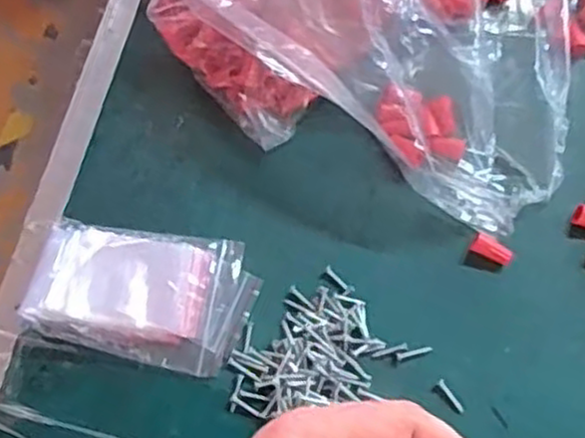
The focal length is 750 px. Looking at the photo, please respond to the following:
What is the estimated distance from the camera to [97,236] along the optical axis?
0.421 m

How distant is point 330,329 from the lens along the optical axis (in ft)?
1.334

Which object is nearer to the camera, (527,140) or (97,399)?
(97,399)

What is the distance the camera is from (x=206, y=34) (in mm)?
453

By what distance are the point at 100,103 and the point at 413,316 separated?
0.761 ft

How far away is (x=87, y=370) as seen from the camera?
1.325 ft

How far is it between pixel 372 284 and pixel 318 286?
0.100 ft

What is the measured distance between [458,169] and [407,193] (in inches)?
1.30

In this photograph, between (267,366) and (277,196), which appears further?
(277,196)

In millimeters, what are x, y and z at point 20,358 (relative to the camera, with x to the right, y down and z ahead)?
(-152, 78, 411)

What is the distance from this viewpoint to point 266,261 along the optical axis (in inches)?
16.75

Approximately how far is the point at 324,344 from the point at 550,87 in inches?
7.81

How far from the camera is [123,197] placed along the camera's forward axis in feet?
1.442

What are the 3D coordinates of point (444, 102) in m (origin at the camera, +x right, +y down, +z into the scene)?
(0.090, -0.069, 0.446)

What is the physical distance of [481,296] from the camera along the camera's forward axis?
16.59 inches

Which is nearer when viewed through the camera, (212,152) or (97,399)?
(97,399)

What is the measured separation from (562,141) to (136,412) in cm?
29.1

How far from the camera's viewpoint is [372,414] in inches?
10.50

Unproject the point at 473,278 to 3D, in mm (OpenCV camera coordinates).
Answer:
(102, 34, 426)

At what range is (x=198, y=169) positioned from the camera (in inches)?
17.54

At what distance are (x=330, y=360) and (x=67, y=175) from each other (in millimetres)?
195
